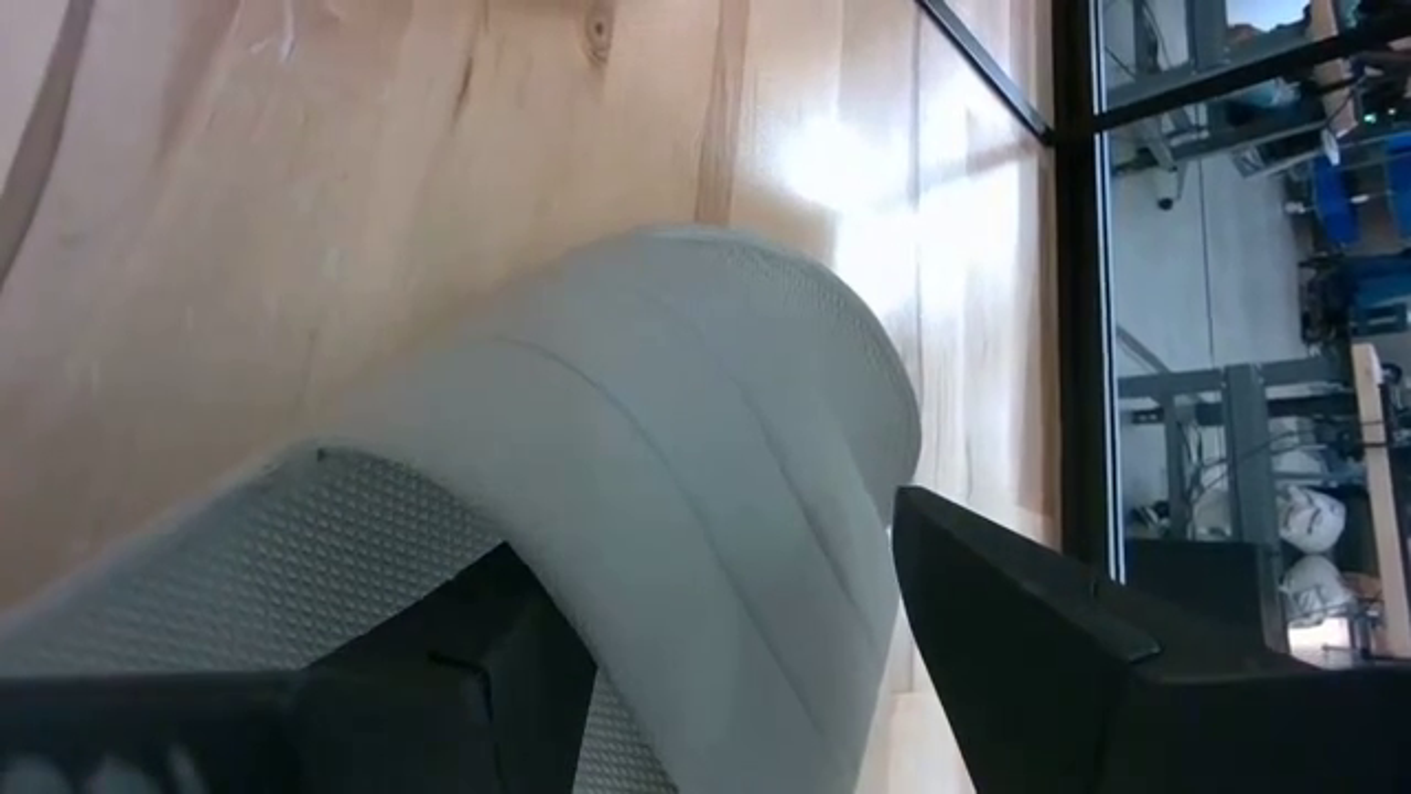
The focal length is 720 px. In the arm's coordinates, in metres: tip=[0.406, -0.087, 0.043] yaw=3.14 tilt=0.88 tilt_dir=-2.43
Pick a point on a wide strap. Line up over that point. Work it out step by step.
Wide strap: pixel (706, 442)
Where the gripper would land: (698, 515)
Gap right in the image ≈ 0.004 m
Gap up in the image ≈ 0.013 m
Image right, in the arm's axes = (cos(yaw), sin(yaw)) = (cos(3.14), sin(3.14)) = (-1.000, 0.002)
Image up, in the arm's axes = (-sin(yaw), cos(yaw)) = (-0.002, -1.000)
Move = gap right × image right + gap up × image up = 0.004 × (-1.000, 0.002) + 0.013 × (-0.002, -1.000) = (-0.004, -0.013) m
Goal = tip + move = (0.406, -0.087) + (-0.004, -0.013) = (0.402, -0.100) m
Distance to move = √((-0.004)² + (-0.013)²) = 0.014 m
Lined up before the move (within 0.02 m)? 0.014 < 0.02, so yes
